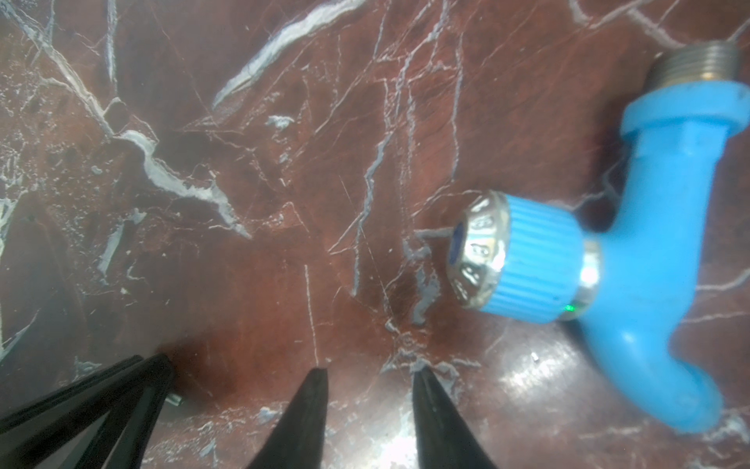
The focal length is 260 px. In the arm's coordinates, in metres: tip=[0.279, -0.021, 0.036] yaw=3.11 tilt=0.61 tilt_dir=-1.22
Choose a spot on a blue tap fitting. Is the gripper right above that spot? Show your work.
Blue tap fitting: at (532, 269)
Where the gripper would land: (385, 355)
Error right in the picture ≈ 0.050 m
Error up in the picture ≈ 0.039 m
Picture right, in the arm's axes = (cos(yaw), sin(yaw)) = (cos(3.11), sin(3.11)) = (-1.000, 0.032)
Picture up, in the arm's axes = (-sin(yaw), cos(yaw)) = (-0.032, -1.000)
Move = error right × picture right + error up × picture up = 0.050 × (-1.000, 0.032) + 0.039 × (-0.032, -1.000) = (-0.051, -0.037) m
Target = tip + move = (0.279, -0.021) + (-0.051, -0.037) = (0.228, -0.058) m
Length of the move = √((-0.051)² + (-0.037)²) = 0.063 m
Lined up (within 0.02 m)? 0.063 ≥ 0.02, so no
